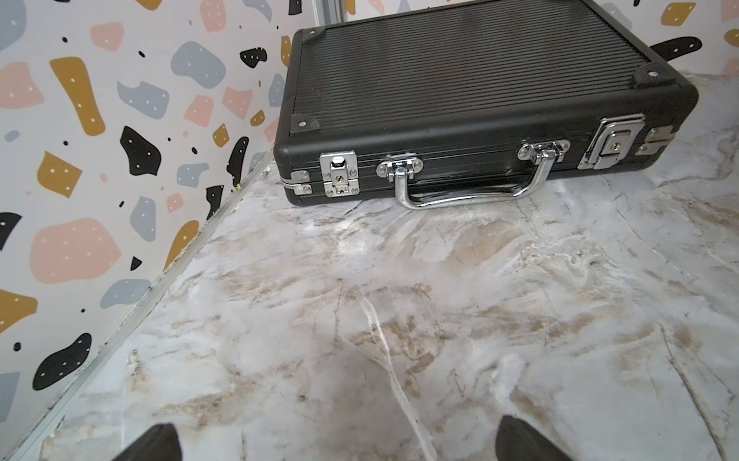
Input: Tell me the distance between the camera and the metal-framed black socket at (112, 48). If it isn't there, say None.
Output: None
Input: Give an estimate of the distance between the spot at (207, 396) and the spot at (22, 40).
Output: That's roughly 23.9 centimeters.
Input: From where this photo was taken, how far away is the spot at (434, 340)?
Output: Roughly 21.3 centimeters from the viewpoint.
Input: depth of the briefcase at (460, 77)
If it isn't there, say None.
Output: That's 28.2 centimeters.
